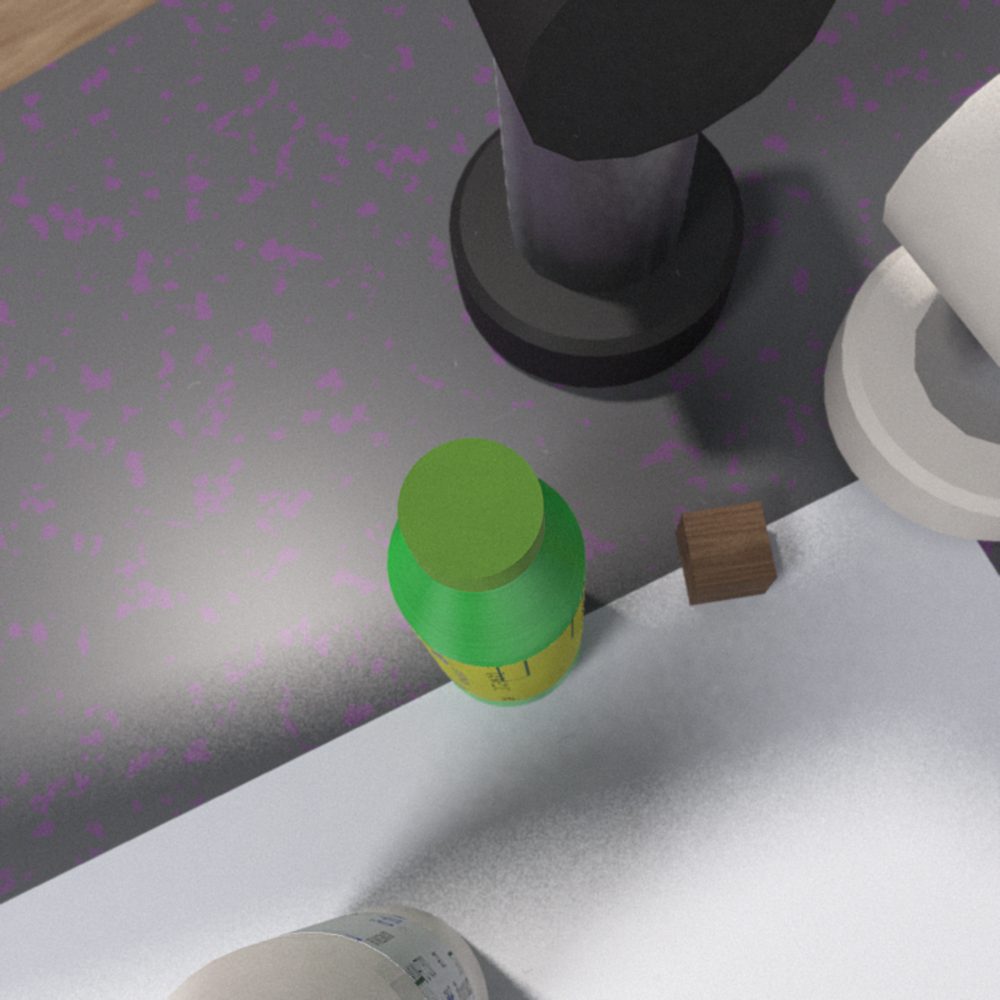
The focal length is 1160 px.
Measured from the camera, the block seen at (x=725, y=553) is 356 millimetres away.
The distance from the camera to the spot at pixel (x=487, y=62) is 441 millimetres.
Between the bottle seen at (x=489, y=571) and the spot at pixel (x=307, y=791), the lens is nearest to the bottle seen at (x=489, y=571).
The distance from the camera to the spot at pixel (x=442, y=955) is 298 millimetres.
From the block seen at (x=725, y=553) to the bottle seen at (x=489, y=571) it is 143 millimetres.
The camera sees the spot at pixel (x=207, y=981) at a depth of 214 millimetres.
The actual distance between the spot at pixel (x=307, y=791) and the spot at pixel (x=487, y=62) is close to 275 millimetres.
